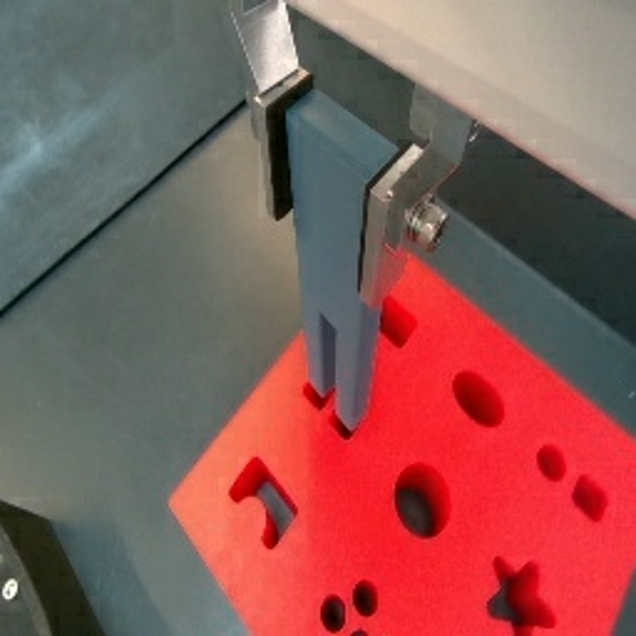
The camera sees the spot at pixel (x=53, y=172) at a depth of 39cm.
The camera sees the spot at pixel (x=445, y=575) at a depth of 23cm.
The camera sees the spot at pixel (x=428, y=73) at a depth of 8cm.
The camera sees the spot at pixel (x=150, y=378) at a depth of 34cm.
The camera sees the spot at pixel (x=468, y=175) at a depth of 38cm.
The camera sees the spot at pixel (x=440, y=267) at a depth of 37cm.
